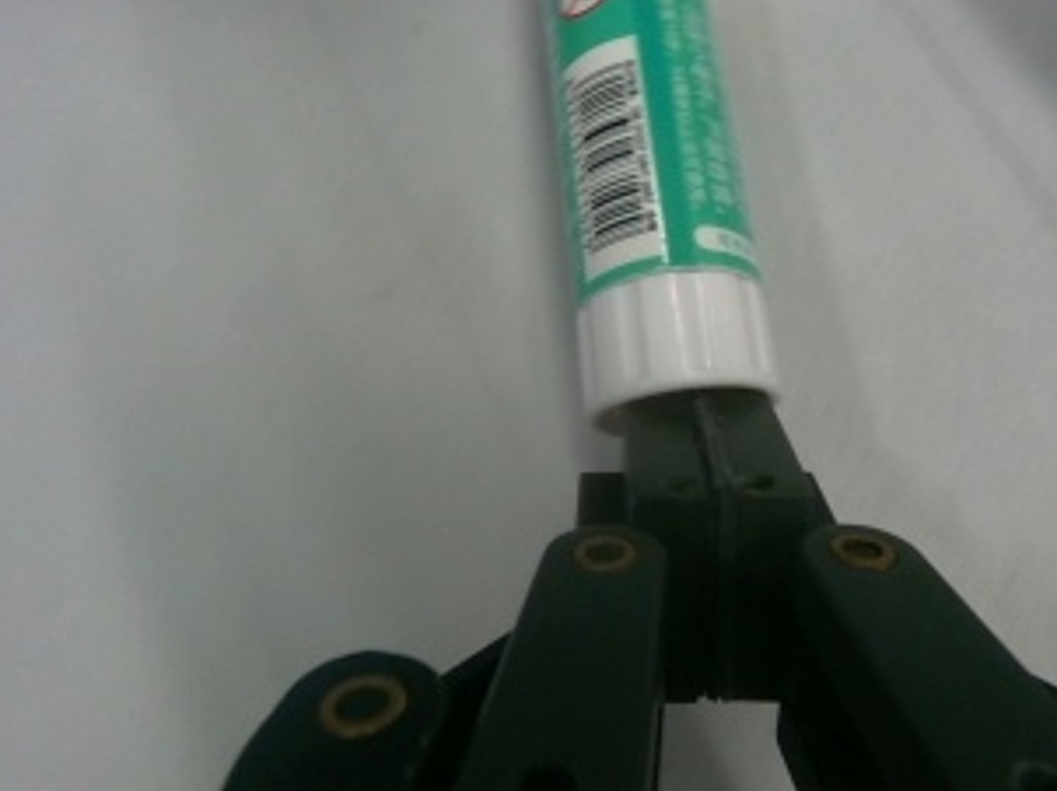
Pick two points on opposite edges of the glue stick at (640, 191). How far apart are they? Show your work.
Real size ≈ 2.5 cm
Opposite edges: (566, 199), (737, 181)
Size in the image = √((737 - 566)² + (199 - 181)²) = 172 px
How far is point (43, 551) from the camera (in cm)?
12.2
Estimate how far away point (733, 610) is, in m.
0.075
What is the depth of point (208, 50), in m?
0.140
